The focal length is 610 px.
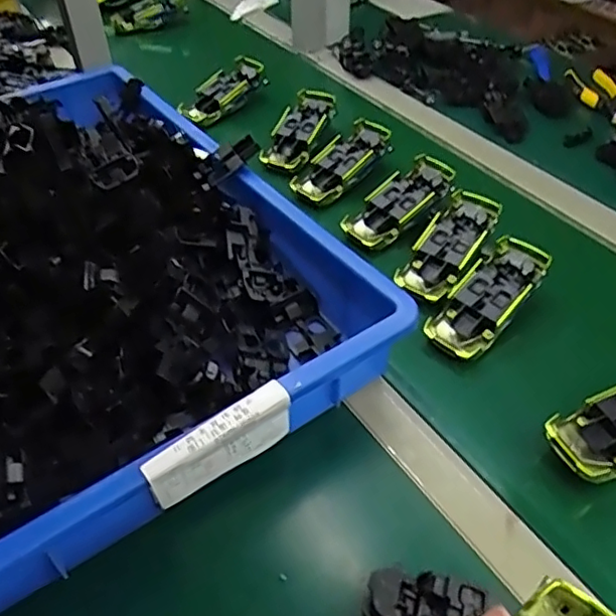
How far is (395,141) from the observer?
30.23 inches

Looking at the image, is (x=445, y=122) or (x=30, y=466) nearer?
(x=30, y=466)

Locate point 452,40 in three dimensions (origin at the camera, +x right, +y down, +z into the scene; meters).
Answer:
(0.235, -0.436, 0.988)

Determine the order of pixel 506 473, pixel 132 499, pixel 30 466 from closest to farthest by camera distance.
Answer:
pixel 132 499 → pixel 30 466 → pixel 506 473

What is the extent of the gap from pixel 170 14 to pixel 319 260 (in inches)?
28.87

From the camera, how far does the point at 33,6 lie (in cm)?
140.1

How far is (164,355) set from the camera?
0.447 metres

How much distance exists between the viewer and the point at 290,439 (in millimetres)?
460

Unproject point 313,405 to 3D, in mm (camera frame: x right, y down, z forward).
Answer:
(4, 71, 444)

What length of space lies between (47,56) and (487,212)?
0.731m

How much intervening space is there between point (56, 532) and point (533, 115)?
755mm

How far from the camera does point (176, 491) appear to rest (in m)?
0.392

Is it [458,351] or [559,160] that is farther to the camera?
[559,160]

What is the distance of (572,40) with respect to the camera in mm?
1567

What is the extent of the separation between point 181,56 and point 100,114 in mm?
474

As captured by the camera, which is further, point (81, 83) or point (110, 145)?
point (81, 83)

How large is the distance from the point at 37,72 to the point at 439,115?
0.588 m

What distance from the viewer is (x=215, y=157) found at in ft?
1.956

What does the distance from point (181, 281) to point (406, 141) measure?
414mm

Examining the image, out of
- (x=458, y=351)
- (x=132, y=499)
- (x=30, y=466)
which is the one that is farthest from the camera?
(x=458, y=351)

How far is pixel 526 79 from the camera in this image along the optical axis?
34.41 inches

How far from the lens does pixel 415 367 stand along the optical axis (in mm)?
505

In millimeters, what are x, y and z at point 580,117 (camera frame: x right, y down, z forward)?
(371, -260, 825)
